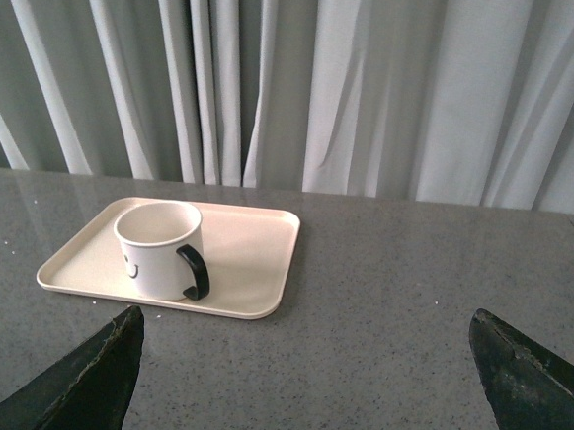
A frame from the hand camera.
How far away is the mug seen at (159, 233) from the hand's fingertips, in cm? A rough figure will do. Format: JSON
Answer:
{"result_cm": 41}
